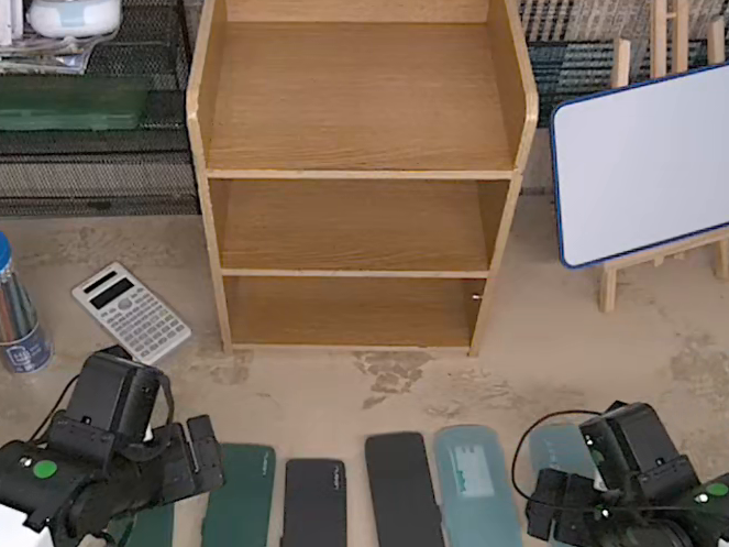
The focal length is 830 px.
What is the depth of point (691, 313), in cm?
110.1
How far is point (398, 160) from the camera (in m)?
0.824
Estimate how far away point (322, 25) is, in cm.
95.3
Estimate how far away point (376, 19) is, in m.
0.975
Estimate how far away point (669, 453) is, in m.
0.682
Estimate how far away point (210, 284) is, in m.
0.950
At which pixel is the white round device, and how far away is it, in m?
(63, 9), 0.891 m
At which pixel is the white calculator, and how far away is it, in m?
(112, 294), 1.122 m
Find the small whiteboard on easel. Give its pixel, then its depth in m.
(640, 167), 1.005 m
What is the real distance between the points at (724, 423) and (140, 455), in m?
0.715
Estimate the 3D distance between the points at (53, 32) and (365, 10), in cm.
34.6
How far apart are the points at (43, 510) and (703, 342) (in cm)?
86.6
